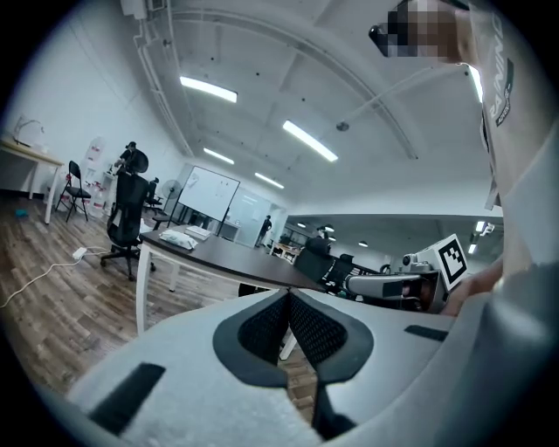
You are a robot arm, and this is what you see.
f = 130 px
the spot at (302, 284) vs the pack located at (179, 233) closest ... the pack located at (179, 233)
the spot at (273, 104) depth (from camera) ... 2.40 m
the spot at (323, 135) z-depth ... 2.80 m
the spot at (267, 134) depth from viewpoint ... 3.59 m
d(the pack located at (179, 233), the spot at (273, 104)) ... 3.31 m
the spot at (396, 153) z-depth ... 2.06 m
